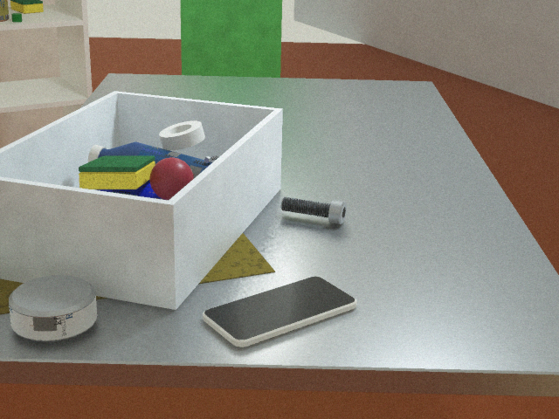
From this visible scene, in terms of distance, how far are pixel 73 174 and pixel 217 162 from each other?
10.92 inches

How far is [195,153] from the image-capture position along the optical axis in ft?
4.077

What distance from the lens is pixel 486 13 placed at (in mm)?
4397

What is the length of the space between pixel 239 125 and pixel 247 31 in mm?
2105

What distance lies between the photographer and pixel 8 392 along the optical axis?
1.824 metres

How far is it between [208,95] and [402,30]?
11.619 ft

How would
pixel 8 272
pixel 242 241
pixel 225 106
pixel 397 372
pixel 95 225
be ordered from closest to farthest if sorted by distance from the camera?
pixel 397 372 < pixel 95 225 < pixel 8 272 < pixel 242 241 < pixel 225 106

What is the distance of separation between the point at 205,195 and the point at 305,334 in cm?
19.5

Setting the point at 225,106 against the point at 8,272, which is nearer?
the point at 8,272

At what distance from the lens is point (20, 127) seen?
3.173 m

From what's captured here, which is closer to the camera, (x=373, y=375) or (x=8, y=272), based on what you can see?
(x=373, y=375)

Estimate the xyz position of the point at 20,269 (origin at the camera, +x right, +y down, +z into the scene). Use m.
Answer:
(-0.287, 0.066, 0.938)

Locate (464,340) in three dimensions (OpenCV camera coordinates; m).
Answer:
(0.186, 0.132, 0.854)

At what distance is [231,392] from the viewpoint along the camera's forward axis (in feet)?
6.049

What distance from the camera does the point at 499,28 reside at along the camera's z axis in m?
4.332

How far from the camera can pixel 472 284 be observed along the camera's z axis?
0.970 m

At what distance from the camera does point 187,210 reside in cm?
89.0
